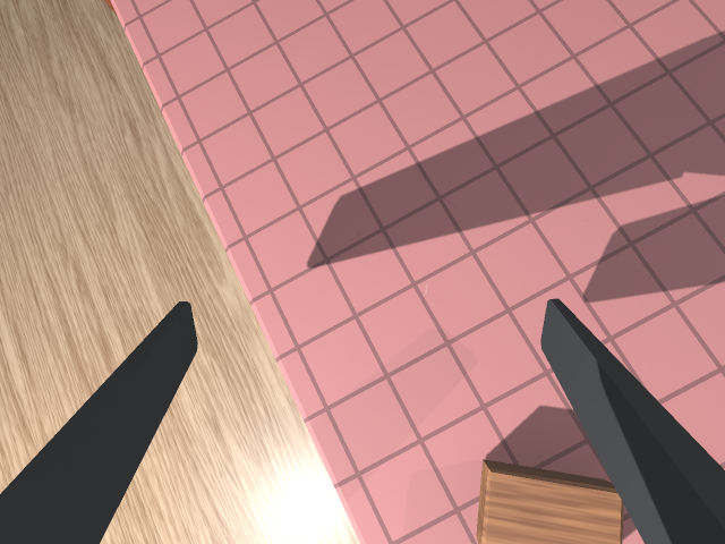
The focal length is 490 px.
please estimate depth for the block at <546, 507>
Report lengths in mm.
It's 125 mm away.
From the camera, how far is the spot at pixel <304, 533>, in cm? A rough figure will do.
75 cm, roughly.
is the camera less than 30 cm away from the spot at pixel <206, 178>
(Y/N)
Y.
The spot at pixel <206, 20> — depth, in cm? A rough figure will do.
It's roughly 19 cm from the lens.
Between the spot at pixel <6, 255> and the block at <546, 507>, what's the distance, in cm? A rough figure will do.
About 109 cm.
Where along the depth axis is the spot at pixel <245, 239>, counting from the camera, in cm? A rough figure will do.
Estimated at 17 cm.
